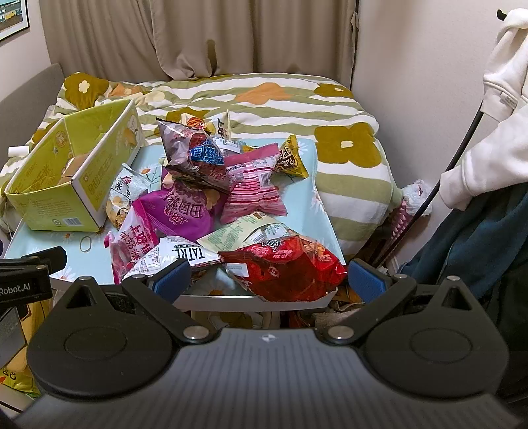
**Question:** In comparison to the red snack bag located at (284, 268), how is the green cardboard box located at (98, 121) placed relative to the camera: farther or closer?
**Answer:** farther

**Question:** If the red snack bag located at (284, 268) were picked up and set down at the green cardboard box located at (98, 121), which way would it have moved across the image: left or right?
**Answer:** left

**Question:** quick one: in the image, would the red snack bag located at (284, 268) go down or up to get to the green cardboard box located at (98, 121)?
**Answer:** up

